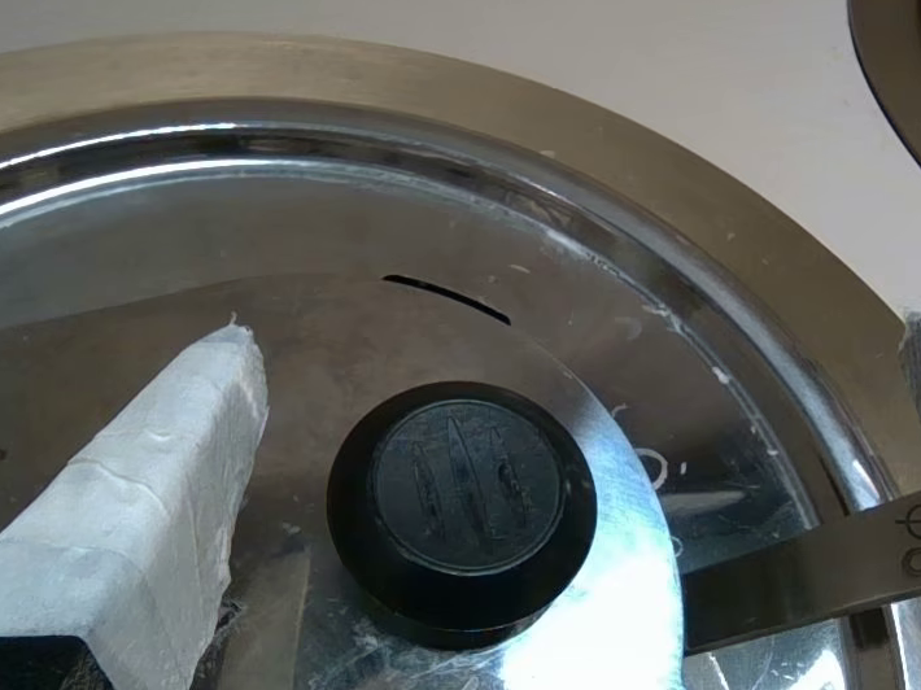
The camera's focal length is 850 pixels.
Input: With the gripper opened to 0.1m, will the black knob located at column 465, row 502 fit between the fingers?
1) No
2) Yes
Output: 2
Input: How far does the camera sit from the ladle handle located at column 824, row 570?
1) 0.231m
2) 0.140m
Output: 2
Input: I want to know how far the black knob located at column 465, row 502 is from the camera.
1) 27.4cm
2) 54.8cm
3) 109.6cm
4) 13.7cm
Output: 4
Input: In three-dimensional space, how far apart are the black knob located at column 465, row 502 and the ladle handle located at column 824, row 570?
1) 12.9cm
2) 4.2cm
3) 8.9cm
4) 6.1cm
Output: 4
